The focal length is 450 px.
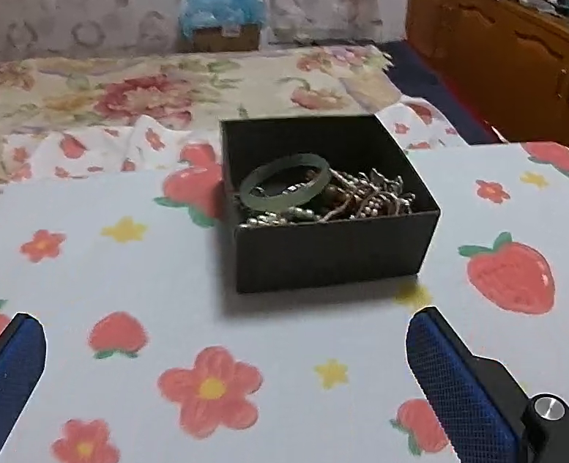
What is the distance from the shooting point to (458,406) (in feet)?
0.287

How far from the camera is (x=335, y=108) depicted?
1.128m

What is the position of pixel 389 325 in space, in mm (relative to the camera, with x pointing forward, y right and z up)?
(274, 67, -59)

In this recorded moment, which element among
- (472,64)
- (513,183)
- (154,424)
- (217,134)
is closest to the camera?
(154,424)

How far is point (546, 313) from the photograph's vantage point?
28.2cm

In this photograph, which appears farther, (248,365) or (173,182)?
(173,182)

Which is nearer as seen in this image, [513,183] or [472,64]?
[513,183]

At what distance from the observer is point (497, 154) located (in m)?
0.438

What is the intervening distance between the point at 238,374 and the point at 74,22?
6.740 feet

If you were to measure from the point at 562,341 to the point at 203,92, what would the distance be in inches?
42.19

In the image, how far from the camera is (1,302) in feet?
0.849

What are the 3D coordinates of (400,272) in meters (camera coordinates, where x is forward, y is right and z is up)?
(0.301, 0.080, -0.028)

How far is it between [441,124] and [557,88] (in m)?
0.689

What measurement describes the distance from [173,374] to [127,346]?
0.035 m

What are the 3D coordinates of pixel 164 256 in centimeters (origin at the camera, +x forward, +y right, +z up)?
(30.6, -8.3, -1.8)

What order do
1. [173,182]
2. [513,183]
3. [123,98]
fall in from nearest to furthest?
[173,182] < [513,183] < [123,98]

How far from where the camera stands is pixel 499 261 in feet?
1.048

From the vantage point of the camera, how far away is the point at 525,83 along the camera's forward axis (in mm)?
1460

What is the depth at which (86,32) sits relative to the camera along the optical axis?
180.0cm

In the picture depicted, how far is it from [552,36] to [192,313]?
1.597m

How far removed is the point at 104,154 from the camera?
0.860m

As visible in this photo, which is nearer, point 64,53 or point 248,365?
point 248,365

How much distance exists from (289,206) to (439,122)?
2.752 ft
